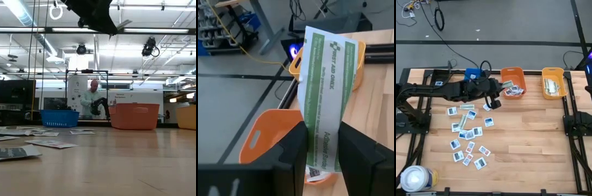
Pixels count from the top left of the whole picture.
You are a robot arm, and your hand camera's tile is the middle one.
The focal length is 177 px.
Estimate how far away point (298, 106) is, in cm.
50.9
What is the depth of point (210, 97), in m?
2.260
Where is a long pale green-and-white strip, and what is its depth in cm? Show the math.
Location: (326, 92)
Edge pixels: (316, 168), (333, 33)
Apparent size = sqrt((333 - 316)^2 + (168 - 33)^2) = 136 px
Physical size: about 7.9 cm
Distance from the camera = focal length * physical size / apparent size = 177 * 7.9 / 136 = 10.3 cm
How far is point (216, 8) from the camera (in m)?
2.310
